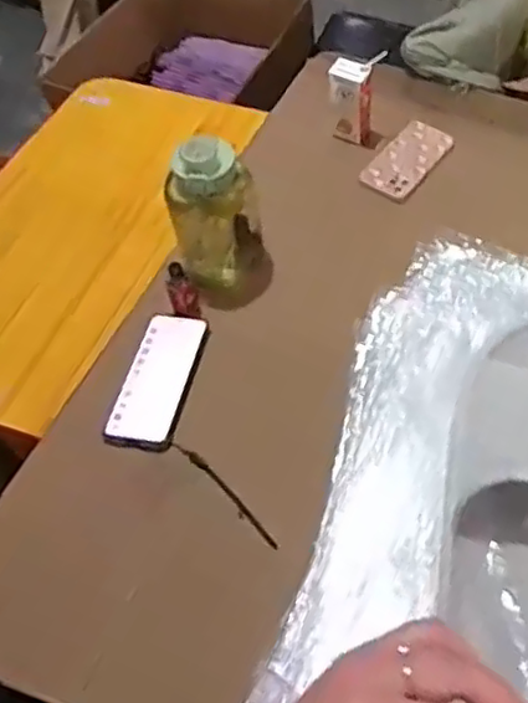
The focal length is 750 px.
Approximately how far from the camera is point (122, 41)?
68.50 inches

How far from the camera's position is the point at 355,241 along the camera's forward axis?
130.6 cm

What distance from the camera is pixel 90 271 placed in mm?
1091

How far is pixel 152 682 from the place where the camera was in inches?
32.58

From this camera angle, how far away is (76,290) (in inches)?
42.51

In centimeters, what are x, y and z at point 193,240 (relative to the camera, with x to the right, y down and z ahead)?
(-8.9, -14.9, 99.9)

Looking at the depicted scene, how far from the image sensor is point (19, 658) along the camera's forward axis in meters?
0.84

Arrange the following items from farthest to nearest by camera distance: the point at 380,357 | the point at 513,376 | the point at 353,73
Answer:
the point at 353,73
the point at 380,357
the point at 513,376

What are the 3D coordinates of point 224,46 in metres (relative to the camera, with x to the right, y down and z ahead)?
(-0.107, -0.750, 1.777)

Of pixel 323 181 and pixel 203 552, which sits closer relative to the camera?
pixel 203 552

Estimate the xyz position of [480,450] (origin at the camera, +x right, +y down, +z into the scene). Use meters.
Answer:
(0.151, 0.066, 0.531)

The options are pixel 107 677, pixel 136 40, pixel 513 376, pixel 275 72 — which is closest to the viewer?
pixel 513 376

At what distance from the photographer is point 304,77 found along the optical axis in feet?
3.99

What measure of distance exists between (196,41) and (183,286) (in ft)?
3.48

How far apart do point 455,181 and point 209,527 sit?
0.71 m

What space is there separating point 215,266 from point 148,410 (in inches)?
7.74

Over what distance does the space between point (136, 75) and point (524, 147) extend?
103.2cm

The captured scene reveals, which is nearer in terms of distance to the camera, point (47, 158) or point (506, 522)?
point (506, 522)

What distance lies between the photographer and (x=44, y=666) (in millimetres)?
838

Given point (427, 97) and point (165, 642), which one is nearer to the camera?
point (165, 642)

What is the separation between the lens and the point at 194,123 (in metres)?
1.25

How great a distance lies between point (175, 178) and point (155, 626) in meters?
0.46

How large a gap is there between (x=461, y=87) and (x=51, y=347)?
765mm
